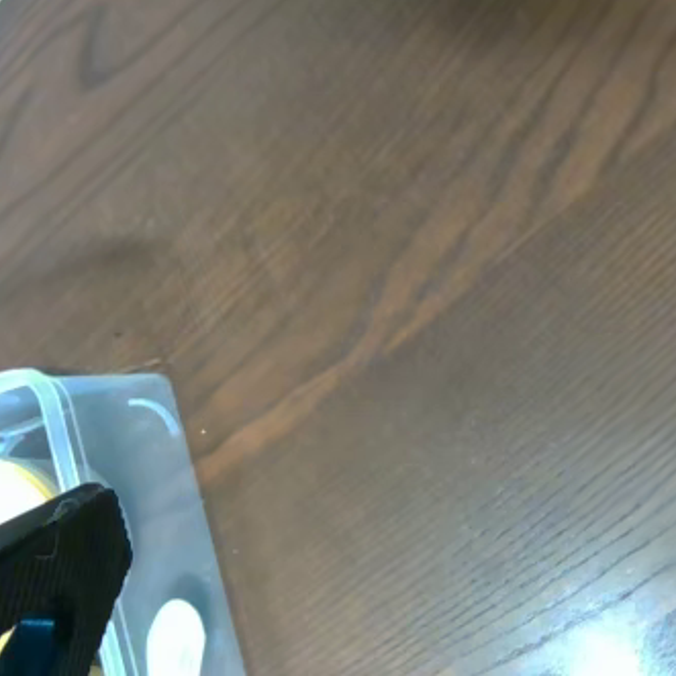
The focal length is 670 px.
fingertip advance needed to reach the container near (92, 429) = 0.185 metres.
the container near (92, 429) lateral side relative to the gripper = Left.
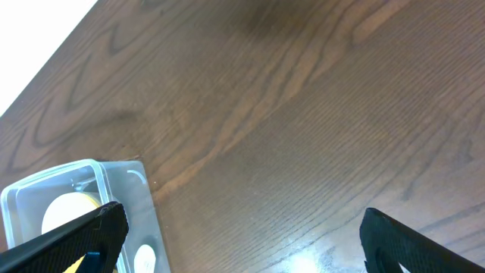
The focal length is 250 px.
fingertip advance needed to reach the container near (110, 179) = 0.181 metres.
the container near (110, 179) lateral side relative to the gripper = Left.
